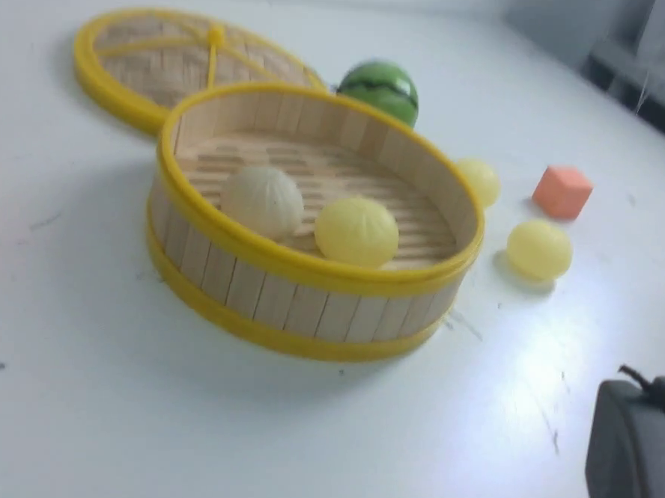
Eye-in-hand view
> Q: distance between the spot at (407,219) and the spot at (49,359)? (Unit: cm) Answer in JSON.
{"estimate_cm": 26.3}
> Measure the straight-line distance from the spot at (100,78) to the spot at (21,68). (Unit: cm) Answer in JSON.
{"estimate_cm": 7.1}
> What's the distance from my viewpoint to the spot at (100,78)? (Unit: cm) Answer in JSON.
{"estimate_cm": 55.0}
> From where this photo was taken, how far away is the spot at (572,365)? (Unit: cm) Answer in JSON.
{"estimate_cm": 47.3}
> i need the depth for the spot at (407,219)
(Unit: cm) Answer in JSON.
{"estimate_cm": 50.7}
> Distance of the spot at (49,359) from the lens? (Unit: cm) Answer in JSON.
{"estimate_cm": 35.7}
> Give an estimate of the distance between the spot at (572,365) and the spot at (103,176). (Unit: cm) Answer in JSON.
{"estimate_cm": 35.8}
